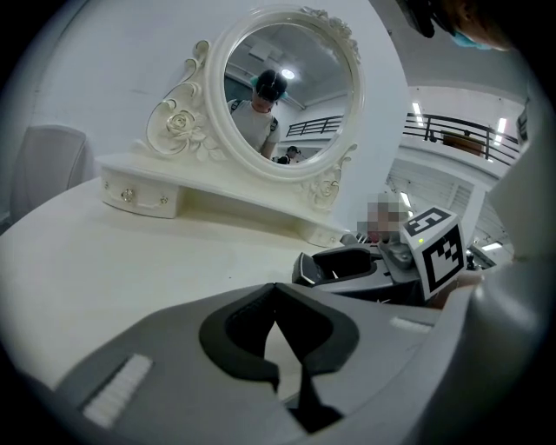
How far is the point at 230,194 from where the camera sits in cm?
24.8

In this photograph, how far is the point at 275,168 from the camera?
14.40 inches

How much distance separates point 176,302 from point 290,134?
259.74 inches

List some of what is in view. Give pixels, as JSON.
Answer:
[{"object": "oval mirror", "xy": [291, 88]}]

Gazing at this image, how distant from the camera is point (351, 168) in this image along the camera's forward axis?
1.656 feet

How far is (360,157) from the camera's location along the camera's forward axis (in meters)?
0.51

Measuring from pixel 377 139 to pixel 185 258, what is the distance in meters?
0.89

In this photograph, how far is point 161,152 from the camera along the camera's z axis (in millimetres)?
232

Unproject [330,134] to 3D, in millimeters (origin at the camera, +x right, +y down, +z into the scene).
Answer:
(2024, -3241, 4178)

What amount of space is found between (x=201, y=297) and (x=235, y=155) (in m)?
0.32

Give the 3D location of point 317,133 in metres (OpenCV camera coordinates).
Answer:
(1.651, -3.517, 4.571)

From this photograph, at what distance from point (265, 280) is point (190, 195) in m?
0.27

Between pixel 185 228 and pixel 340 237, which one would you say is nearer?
pixel 185 228

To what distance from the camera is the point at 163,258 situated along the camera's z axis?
14.7cm

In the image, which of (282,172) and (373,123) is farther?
(373,123)

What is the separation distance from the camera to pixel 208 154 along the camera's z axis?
0.953ft

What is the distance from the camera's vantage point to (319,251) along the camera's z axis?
0.41 meters

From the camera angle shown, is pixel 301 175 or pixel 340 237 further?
pixel 340 237
